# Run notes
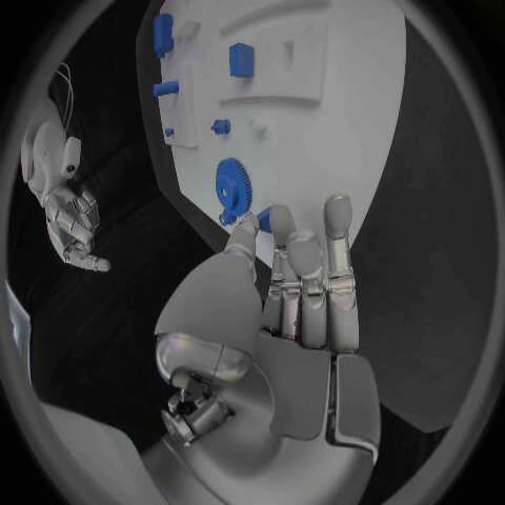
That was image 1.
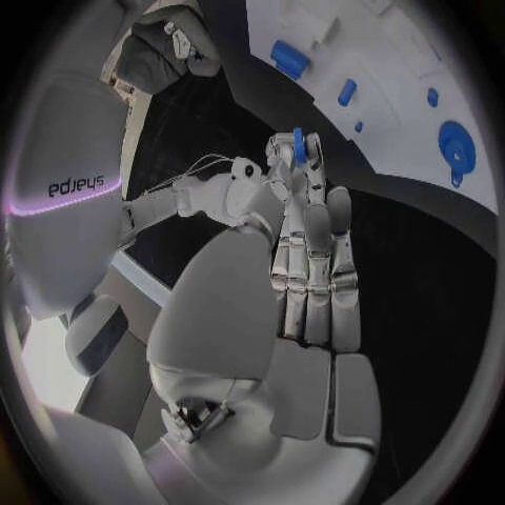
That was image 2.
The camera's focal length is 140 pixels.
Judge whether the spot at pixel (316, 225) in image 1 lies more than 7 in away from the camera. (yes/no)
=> no
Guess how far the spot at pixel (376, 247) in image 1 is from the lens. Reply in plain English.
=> Close to 3.9 in.
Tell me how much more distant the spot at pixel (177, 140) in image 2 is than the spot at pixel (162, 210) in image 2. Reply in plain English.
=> About 30.9 in further away.
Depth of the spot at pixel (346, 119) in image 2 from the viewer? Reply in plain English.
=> Somewhere near 7.8 in.
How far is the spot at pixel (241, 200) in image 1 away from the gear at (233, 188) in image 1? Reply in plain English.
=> Straight line: 0.5 in.
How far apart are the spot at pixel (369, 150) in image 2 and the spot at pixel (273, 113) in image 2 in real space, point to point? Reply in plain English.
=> 14.9 in or so.
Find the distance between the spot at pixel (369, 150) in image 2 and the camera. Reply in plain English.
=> Estimated at 9.0 in.
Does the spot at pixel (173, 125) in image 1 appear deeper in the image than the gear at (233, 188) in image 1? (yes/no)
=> yes
